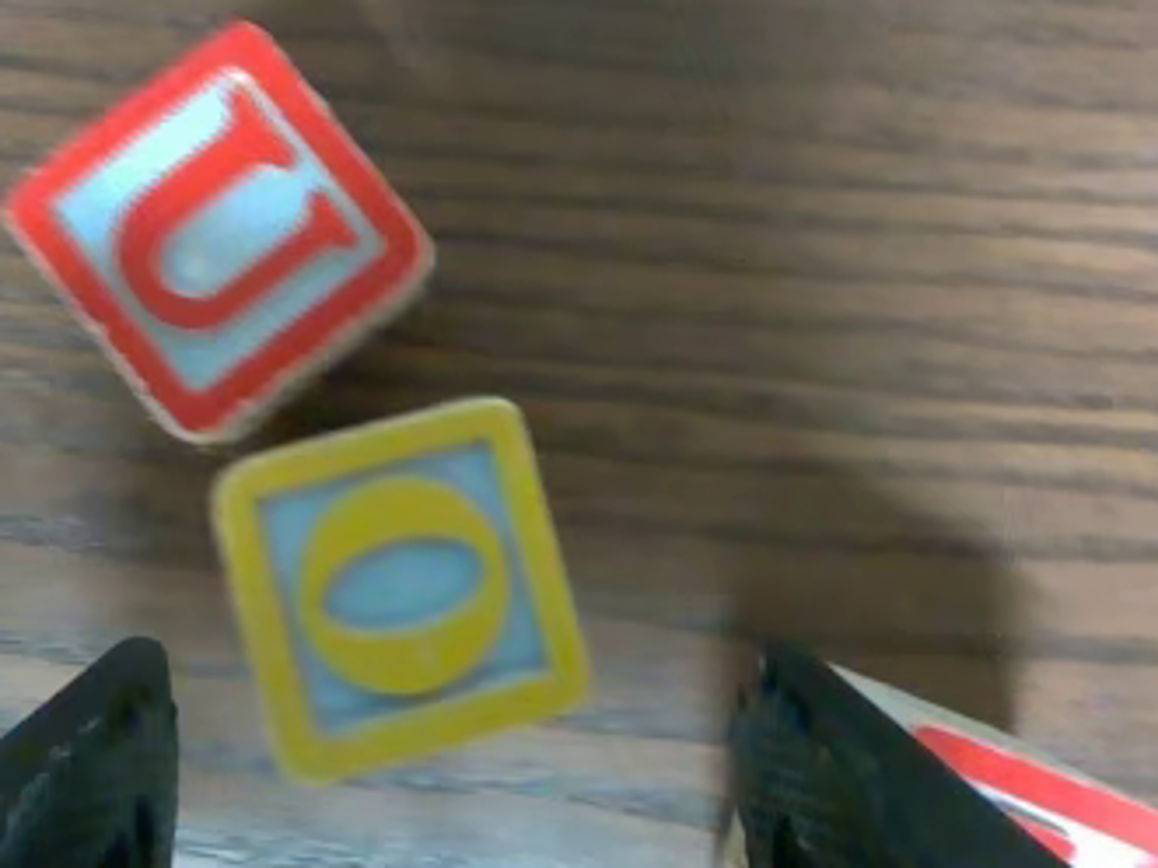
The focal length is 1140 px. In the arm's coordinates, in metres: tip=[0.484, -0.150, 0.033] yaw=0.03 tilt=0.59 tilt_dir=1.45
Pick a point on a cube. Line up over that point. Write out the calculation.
Cube: at (383, 519)
Where the gripper would land: (429, 690)
Offset right in the picture ≈ -0.005 m
Offset up in the picture ≈ 0.015 m
Picture right, in the arm's axes = (cos(yaw), sin(yaw)) = (cos(0.03), sin(0.03)) = (1.000, 0.030)
Picture up, in the arm's axes = (-sin(yaw), cos(yaw)) = (-0.030, 1.000)
Move = offset right × picture right + offset up × picture up = -0.005 × (1.000, 0.030) + 0.015 × (-0.030, 1.000) = (-0.005, 0.015) m
Goal = tip + move = (0.484, -0.150) + (-0.005, 0.015) = (0.479, -0.135) m
Distance to move = √((-0.005)² + 0.015²) = 0.016 m
Lined up before the move (within 0.02 m)? 0.016 < 0.02, so yes
